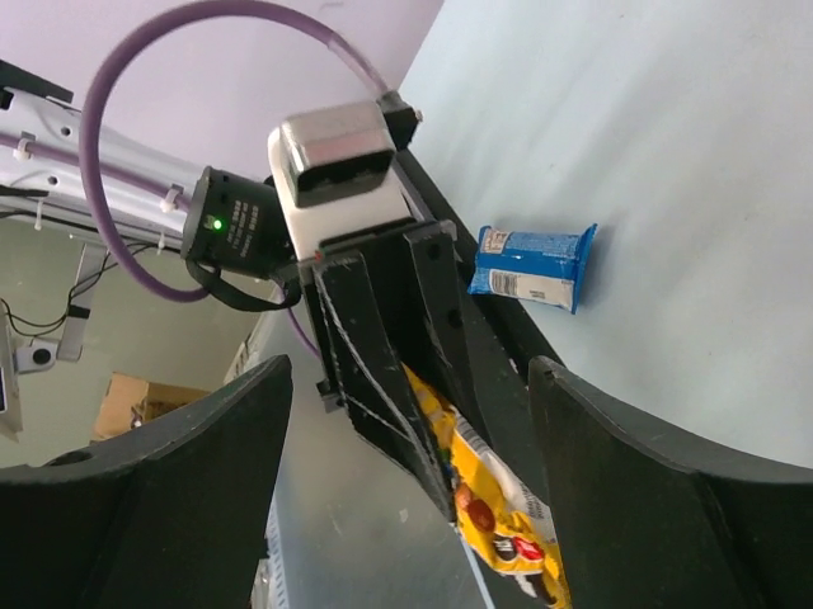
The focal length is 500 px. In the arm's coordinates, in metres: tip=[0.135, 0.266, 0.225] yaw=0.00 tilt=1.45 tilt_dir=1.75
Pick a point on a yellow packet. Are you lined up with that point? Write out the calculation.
Yellow packet: pixel (506, 525)
Going straight down, the gripper lands at: (732, 443)
Gap right in the image ≈ -0.029 m
Gap up in the image ≈ -0.042 m
Image right, in the arm's axes = (cos(yaw), sin(yaw)) = (cos(0.00), sin(0.00)) = (1.000, 0.000)
Image up, in the arm's axes = (-sin(yaw), cos(yaw)) = (0.000, 1.000)
Move = gap right * image right + gap up * image up = -0.029 * (1.000, 0.000) + (-0.042) * (0.000, 1.000) = (-0.029, -0.042) m
Target = tip + move = (0.135, 0.266) + (-0.029, -0.042) = (0.106, 0.224) m
Length of the move = sqrt((-0.029)^2 + (-0.042)^2) = 0.051 m
Lined up (within 0.02 m)? 0.051 >= 0.02, so no
